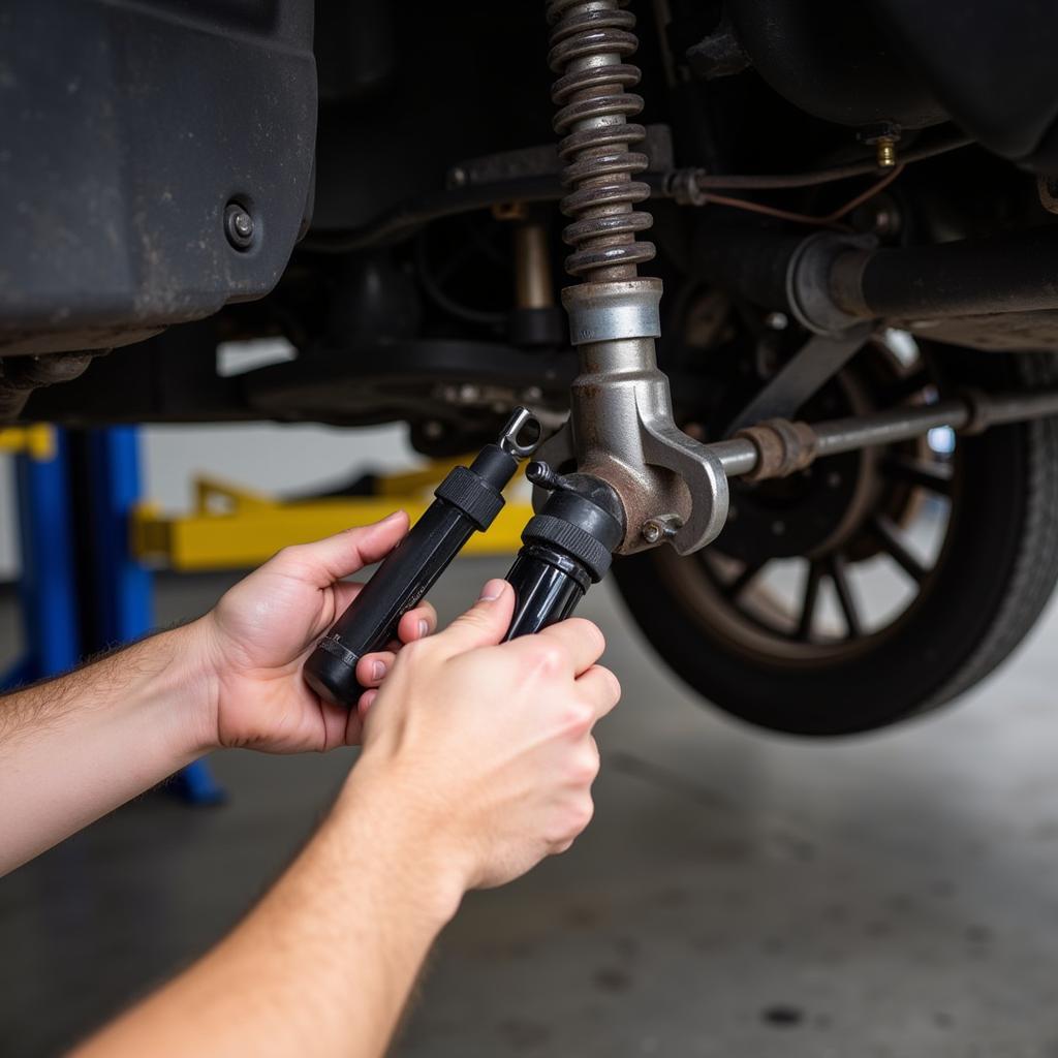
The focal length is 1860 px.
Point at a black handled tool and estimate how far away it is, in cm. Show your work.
Position in the image: (419, 560)
Edges: (315, 691), (533, 417)
Apparent span = √((533 - 315)² + (691 - 417)²) = 350 px
Actual span ≈ 16.0 cm
Distance = focal length × actual span / apparent span = 1860 × 16.0 / 350 = 85.0 cm
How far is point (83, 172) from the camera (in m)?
0.724
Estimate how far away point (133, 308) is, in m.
0.743
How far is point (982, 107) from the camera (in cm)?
74.8
